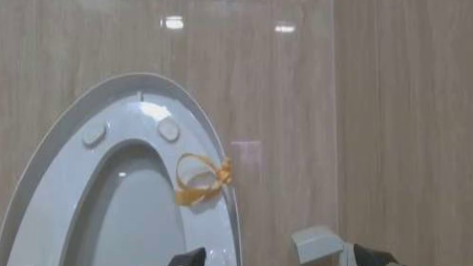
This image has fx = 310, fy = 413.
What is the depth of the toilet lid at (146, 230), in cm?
48.5
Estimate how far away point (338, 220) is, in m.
0.877
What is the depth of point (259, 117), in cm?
86.2
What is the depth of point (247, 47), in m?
0.869
